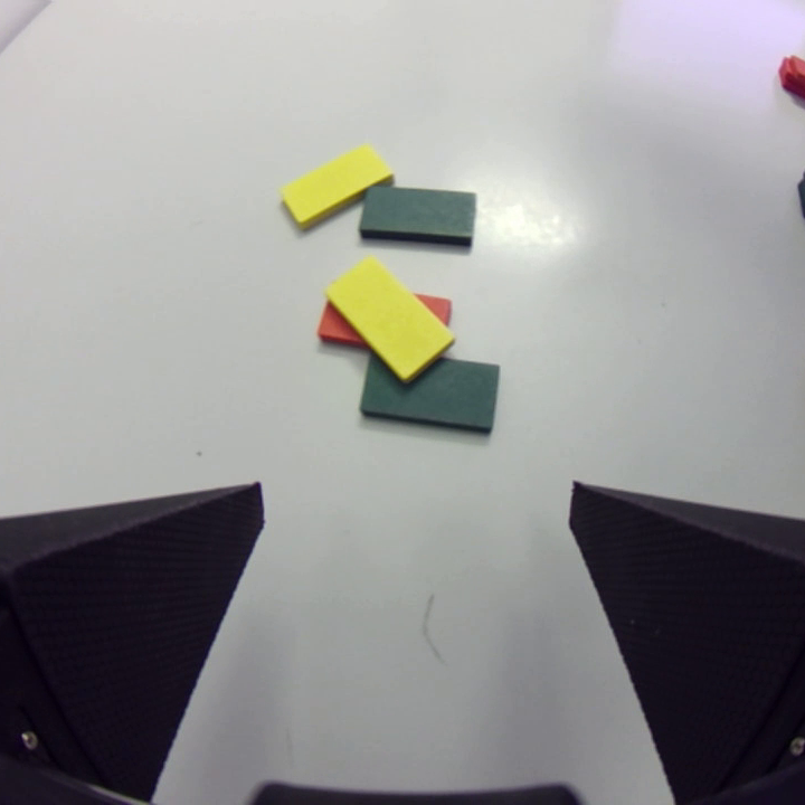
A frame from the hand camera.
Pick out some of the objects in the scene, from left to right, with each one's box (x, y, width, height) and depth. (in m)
- yellow rectangular block: [282, 144, 112, 85]; 0.188 m
- red rectangular block: [318, 294, 135, 53]; 0.167 m
- yellow rectangular block: [326, 257, 128, 125]; 0.160 m
- dark green rectangular block: [360, 356, 140, 77]; 0.158 m
- dark green rectangular block: [360, 186, 116, 59]; 0.182 m

